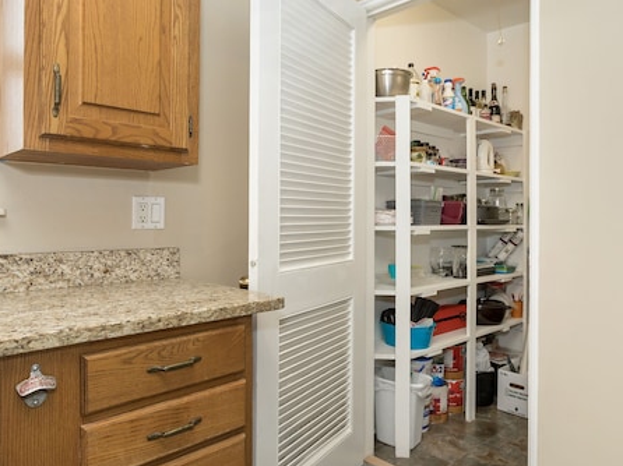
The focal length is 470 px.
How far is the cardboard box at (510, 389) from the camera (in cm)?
288.5
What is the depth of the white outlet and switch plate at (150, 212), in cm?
178.3
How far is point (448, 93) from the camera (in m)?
2.850
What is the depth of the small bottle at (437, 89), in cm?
286.3
